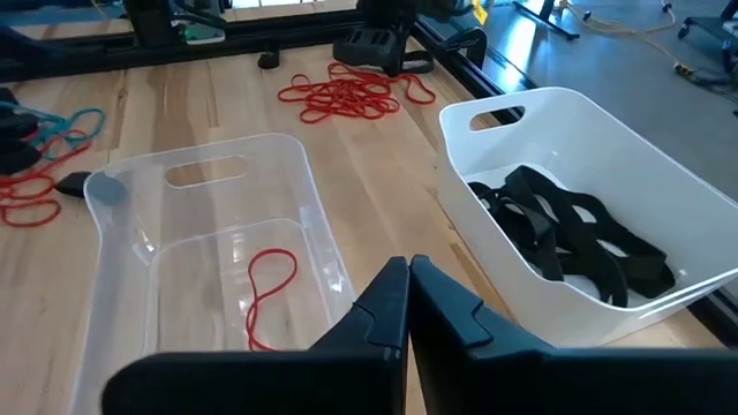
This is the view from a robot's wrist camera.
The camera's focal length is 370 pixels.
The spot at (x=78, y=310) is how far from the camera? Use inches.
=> 10.1 inches
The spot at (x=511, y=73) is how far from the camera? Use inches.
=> 96.5 inches
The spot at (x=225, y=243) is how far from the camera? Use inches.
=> 11.9 inches
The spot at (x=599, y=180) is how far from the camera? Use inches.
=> 12.7 inches
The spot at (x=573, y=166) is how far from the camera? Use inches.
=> 13.6 inches
